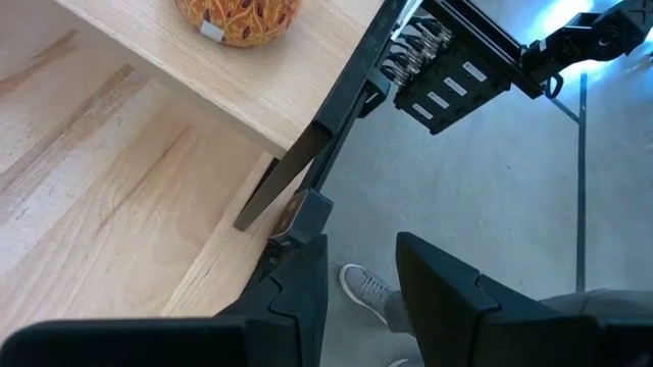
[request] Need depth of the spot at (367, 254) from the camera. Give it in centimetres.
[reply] ~132 cm
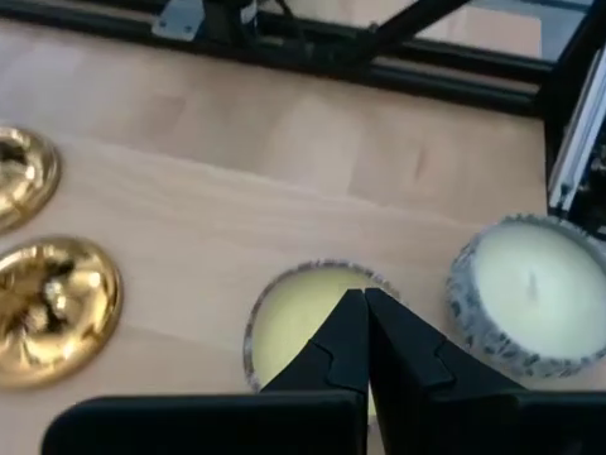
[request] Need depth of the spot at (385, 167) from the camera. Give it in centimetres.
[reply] ~40 cm
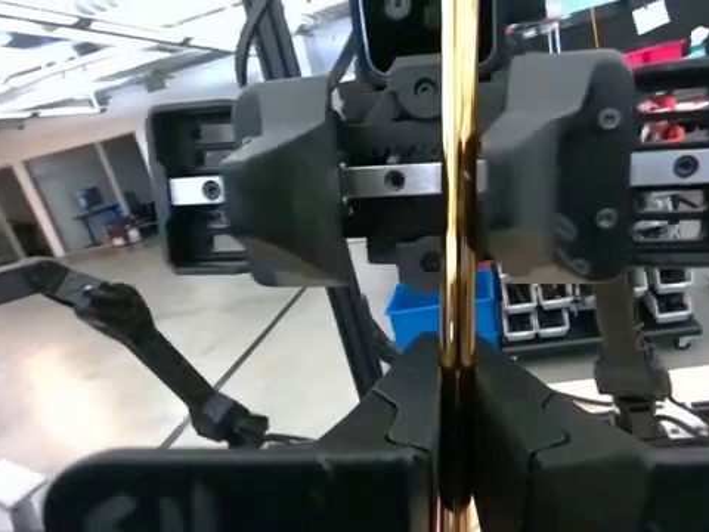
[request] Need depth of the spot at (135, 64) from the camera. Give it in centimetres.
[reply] ~511 cm
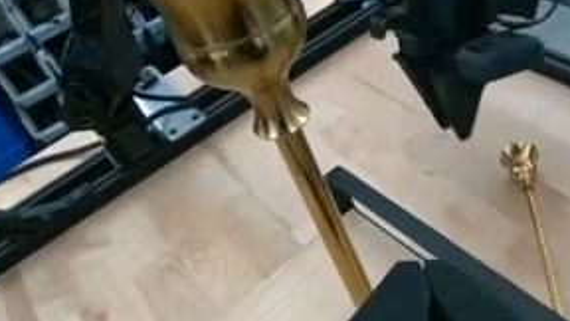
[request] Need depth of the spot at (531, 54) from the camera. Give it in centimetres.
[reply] ~45 cm
